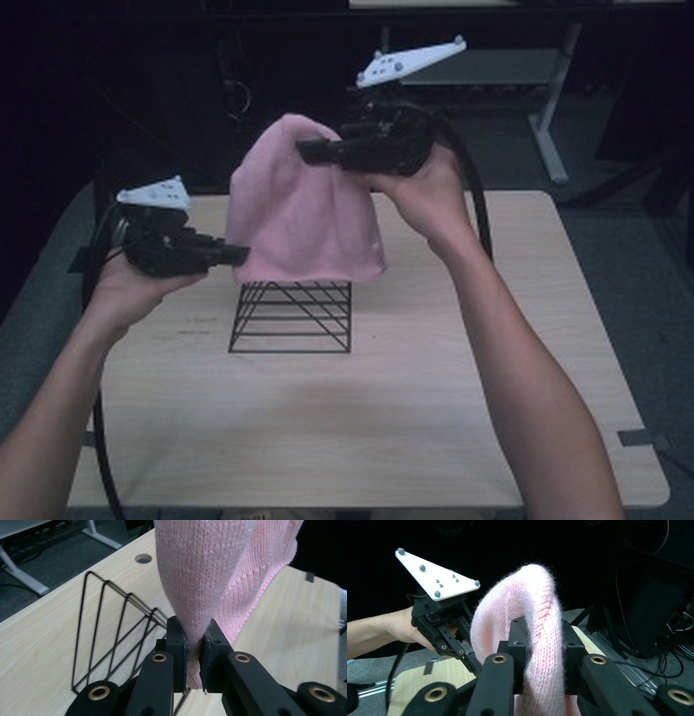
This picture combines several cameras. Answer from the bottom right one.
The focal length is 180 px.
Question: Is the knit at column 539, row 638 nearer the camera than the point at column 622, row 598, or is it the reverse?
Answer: The knit at column 539, row 638.

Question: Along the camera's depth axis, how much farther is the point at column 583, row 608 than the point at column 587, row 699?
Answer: 1.585 metres.

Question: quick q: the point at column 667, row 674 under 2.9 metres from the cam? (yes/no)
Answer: Yes.

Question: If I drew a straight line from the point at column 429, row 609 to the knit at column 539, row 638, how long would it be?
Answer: 0.201 metres.

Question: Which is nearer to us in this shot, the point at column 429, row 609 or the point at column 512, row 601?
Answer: The point at column 512, row 601.

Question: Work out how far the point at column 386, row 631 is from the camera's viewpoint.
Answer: 0.277 metres.

